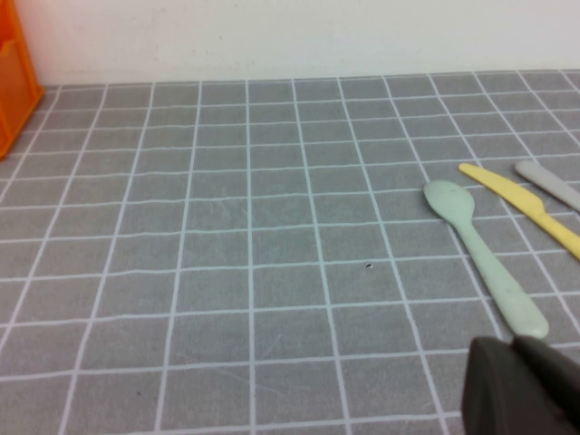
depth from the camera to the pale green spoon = 39.4 cm.
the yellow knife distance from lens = 44.3 cm.
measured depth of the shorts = Not found.
